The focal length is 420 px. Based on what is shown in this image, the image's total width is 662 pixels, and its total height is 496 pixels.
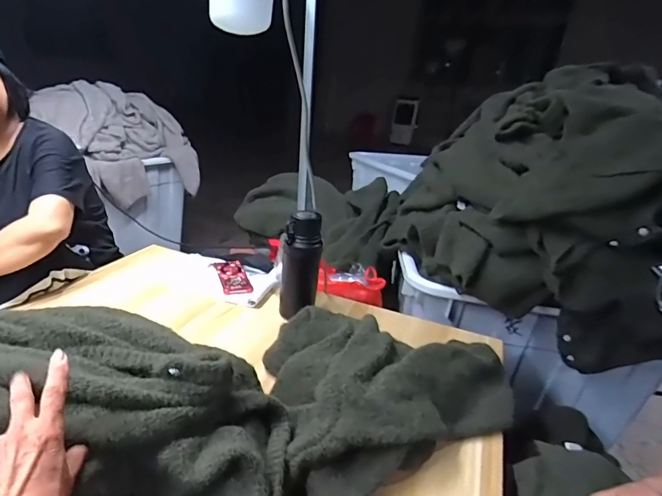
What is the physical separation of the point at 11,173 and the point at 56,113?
0.931m

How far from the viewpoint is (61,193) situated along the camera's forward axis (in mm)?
880

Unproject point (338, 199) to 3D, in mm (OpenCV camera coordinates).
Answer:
(13, -153, 1416)

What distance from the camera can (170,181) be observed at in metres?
1.997

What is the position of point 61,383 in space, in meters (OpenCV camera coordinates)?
(-0.251, 0.126, 0.355)

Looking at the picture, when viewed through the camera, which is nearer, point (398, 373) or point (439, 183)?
point (398, 373)

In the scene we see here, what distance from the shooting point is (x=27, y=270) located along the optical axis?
32.82 inches

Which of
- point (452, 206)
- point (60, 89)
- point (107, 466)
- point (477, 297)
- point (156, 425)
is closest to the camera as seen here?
point (107, 466)

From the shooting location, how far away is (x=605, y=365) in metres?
0.998

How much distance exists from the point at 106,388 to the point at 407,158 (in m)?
2.208

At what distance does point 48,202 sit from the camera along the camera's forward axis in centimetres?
84.1

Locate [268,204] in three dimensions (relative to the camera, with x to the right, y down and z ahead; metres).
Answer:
(-0.229, -0.147, 1.486)

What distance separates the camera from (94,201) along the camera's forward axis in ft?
3.564

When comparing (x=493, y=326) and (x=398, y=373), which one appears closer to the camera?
(x=398, y=373)

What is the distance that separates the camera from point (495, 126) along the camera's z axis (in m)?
1.151

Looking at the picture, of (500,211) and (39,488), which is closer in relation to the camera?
(39,488)

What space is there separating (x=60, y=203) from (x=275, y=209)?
2.413 ft

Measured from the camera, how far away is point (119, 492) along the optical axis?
1.300 ft

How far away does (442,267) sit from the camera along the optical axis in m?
1.041

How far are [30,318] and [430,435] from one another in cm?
56.4

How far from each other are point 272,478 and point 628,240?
80.2 cm

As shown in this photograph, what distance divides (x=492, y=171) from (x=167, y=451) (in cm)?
94.3

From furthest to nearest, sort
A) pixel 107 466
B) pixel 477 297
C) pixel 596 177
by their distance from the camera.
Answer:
pixel 477 297, pixel 596 177, pixel 107 466
